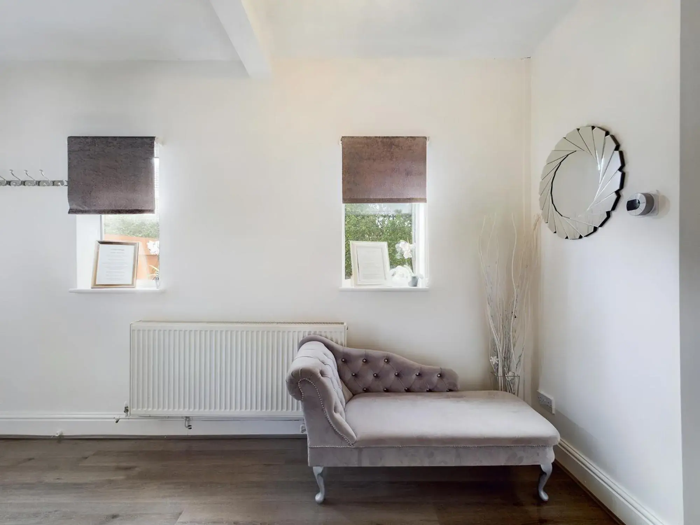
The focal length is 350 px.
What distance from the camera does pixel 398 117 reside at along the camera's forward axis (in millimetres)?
2482

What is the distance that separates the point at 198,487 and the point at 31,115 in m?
2.73

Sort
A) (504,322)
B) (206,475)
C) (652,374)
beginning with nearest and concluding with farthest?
(652,374) < (206,475) < (504,322)

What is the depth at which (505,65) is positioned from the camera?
2.48m

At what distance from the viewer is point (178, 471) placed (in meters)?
2.07

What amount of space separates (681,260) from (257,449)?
8.09 ft

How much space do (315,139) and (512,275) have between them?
166 cm

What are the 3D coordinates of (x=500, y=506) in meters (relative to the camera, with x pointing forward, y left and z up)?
(1.79, -0.77, -1.25)

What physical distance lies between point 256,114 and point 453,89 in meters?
1.41

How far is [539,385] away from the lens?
7.81 feet

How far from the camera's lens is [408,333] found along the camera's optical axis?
250cm

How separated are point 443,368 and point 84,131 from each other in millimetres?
3006

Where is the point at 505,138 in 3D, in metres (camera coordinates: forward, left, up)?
(2.49, -1.11, 0.88)

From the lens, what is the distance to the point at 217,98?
2480 mm

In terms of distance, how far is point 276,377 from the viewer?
236 centimetres

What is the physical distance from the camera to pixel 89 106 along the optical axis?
97.7 inches

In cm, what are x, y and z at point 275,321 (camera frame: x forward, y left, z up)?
(247, 52, -42)

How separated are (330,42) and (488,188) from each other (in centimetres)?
145

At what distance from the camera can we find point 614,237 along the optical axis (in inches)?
67.8

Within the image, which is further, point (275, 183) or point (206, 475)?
point (275, 183)

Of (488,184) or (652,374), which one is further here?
(488,184)

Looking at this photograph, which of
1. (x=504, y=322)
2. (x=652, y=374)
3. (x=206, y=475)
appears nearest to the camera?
(x=652, y=374)

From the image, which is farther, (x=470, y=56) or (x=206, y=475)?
(x=470, y=56)
